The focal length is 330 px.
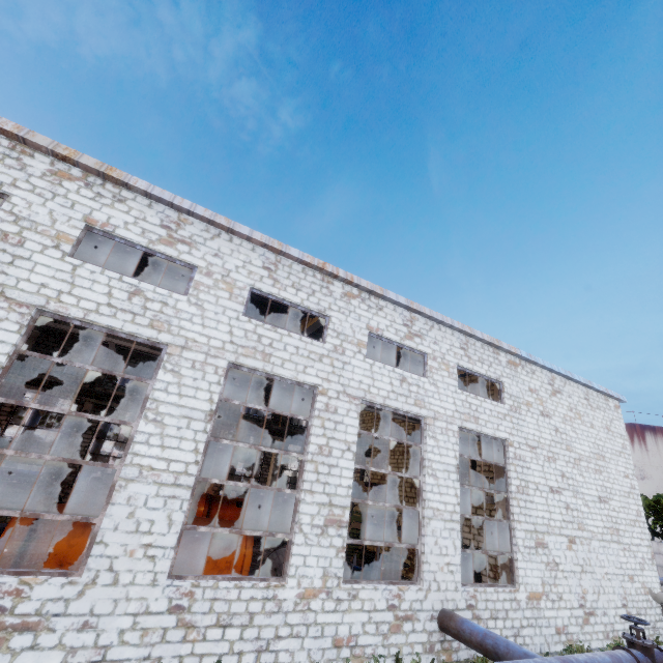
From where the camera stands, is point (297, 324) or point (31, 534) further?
point (297, 324)

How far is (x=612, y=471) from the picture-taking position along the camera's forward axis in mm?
17000

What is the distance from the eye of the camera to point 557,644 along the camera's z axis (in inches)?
467

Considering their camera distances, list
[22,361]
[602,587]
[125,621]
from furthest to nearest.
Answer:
[22,361] → [602,587] → [125,621]

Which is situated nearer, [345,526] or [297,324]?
[345,526]

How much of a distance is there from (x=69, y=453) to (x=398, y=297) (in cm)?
2207

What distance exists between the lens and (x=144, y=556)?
721cm

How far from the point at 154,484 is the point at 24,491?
19.3m

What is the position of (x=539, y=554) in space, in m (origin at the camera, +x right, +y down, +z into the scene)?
(8.01, 8.61, 12.78)

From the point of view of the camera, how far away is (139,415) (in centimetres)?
809

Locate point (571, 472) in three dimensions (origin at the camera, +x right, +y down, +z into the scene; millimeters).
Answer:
(11089, 6538, 15328)

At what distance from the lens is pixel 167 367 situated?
8.59 meters

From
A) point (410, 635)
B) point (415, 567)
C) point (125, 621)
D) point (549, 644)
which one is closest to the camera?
point (125, 621)

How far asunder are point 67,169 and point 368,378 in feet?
34.9

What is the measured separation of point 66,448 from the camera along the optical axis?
20500 millimetres

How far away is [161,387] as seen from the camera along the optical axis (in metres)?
8.38

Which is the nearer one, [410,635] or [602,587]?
[410,635]

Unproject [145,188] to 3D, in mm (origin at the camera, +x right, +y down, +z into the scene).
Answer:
(-5342, -4122, 9523)

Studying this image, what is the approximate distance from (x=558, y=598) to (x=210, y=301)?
54.5 ft

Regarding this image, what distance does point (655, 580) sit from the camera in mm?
15844

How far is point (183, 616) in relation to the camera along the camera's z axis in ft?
23.7

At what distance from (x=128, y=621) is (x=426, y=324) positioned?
1235cm

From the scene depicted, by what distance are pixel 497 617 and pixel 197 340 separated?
1322 centimetres
